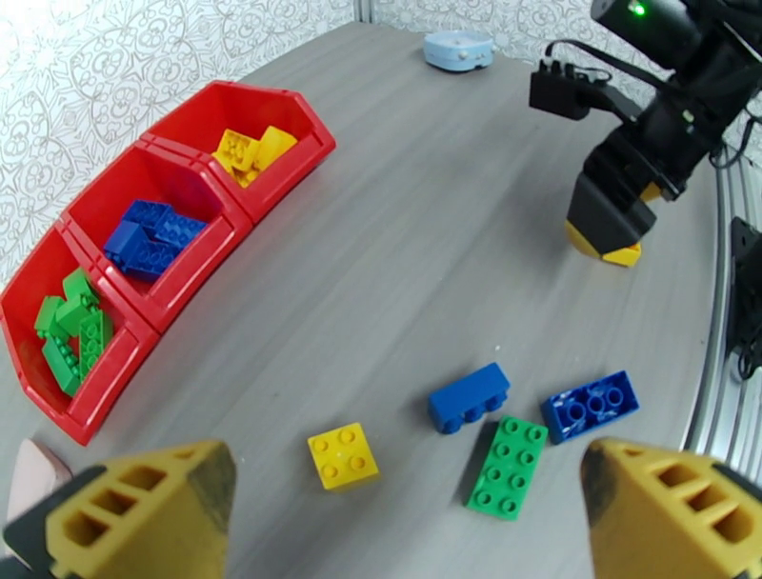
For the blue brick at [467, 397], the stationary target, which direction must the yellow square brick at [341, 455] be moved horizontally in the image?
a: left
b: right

b: right

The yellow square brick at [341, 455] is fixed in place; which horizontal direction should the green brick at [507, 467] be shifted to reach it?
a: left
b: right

a: left

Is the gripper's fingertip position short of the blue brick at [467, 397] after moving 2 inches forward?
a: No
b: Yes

b: Yes

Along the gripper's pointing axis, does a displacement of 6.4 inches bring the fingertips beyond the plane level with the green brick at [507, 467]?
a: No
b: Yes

b: Yes

